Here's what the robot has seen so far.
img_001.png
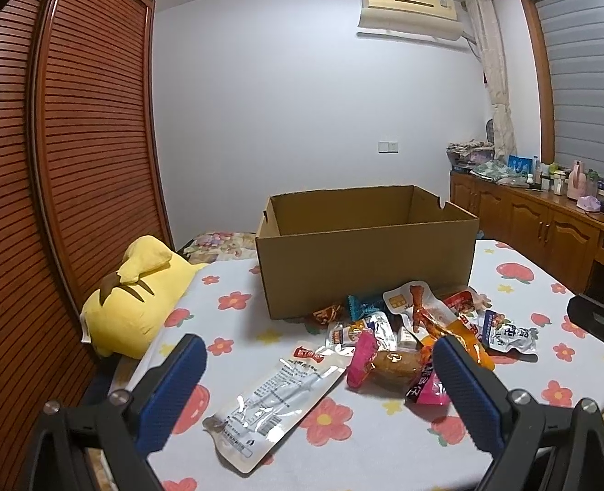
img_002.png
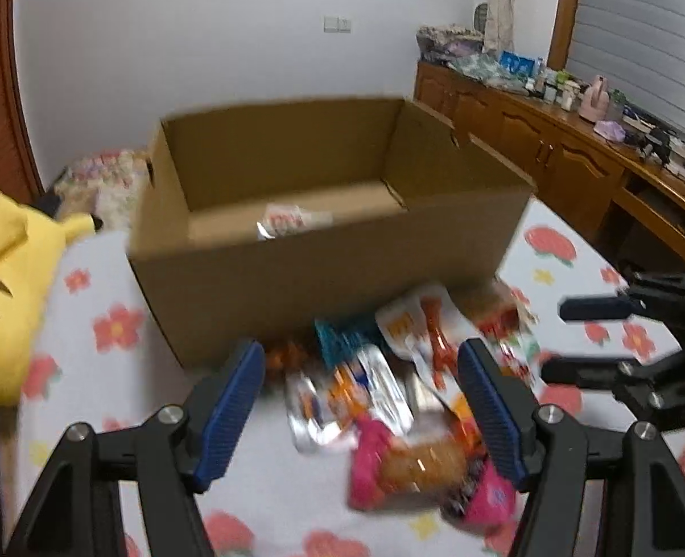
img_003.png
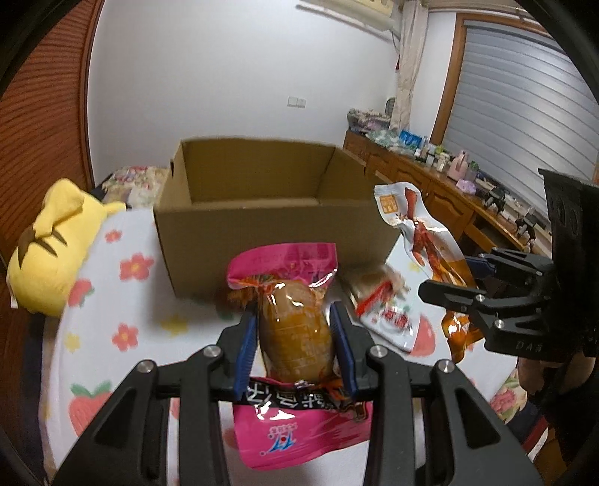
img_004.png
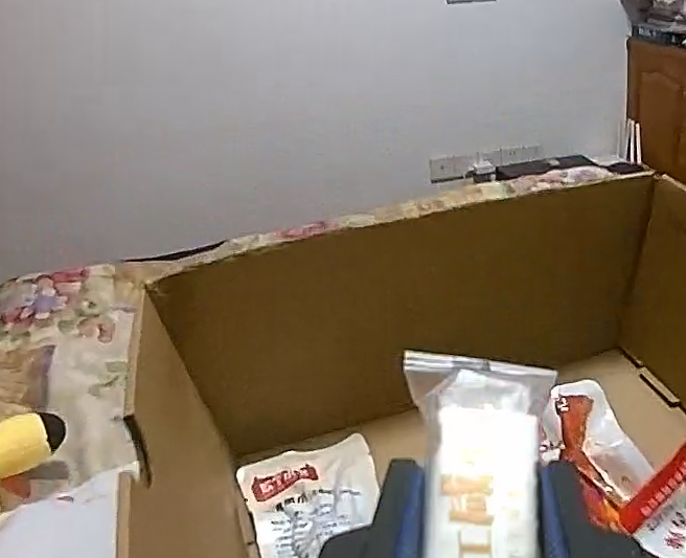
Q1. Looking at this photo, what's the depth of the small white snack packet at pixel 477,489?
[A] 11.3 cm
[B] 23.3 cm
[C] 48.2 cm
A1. A

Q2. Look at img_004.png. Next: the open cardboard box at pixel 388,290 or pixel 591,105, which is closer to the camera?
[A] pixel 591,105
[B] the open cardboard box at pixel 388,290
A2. B

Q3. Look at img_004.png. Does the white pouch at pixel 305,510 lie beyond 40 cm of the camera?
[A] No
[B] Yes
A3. A

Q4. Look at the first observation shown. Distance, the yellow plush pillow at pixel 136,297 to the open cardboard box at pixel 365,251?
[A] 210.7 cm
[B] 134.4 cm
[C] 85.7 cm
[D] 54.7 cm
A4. D

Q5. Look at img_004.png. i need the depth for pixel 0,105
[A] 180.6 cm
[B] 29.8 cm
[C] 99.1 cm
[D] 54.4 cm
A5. A

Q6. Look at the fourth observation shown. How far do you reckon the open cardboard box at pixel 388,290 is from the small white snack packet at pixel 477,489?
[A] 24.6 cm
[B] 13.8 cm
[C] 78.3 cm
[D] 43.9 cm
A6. A

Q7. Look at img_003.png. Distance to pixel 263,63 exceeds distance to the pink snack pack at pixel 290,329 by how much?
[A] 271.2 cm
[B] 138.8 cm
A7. B

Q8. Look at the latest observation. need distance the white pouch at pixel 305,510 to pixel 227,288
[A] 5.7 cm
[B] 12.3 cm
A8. B

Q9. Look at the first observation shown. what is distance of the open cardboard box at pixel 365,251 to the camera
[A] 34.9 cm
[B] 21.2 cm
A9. A

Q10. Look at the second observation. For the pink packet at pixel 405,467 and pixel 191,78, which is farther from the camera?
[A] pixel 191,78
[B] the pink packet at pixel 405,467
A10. A

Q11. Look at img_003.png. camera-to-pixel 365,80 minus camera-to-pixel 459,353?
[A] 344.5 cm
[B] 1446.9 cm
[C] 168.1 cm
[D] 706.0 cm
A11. C

